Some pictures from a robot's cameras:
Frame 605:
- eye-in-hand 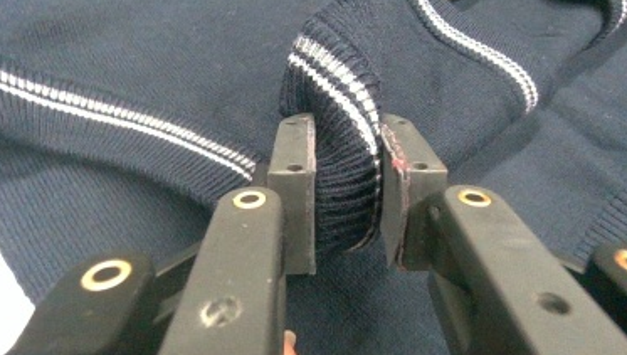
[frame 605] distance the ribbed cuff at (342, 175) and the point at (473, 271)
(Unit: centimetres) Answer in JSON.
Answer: {"value_cm": 5.0}
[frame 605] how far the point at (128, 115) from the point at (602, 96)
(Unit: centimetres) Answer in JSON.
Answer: {"value_cm": 23.8}
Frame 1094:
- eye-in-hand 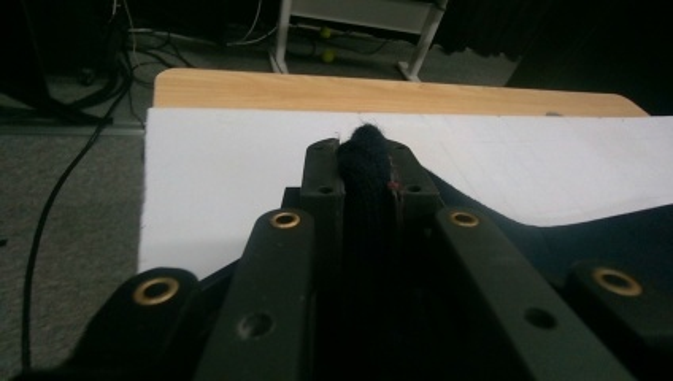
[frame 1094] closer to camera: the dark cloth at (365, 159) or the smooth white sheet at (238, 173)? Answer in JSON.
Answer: {"value": "dark cloth"}
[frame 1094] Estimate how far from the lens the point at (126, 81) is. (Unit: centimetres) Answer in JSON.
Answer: {"value_cm": 135.4}
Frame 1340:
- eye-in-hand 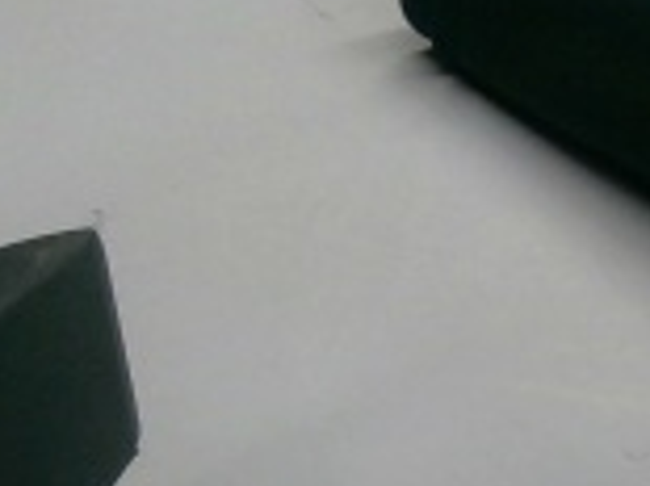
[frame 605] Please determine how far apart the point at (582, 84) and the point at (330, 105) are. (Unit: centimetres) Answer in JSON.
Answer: {"value_cm": 17.2}
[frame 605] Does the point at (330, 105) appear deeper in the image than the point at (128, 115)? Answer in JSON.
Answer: {"value": false}
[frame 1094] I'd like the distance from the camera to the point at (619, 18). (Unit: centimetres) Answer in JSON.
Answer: {"value_cm": 106.1}
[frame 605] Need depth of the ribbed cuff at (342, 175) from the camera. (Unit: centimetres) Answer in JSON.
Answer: {"value_cm": 10.4}
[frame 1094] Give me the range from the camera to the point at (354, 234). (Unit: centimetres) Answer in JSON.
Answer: {"value_cm": 8.9}
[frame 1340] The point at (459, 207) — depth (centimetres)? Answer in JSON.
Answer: {"value_cm": 21.8}
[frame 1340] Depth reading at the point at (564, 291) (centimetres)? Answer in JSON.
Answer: {"value_cm": 19.1}
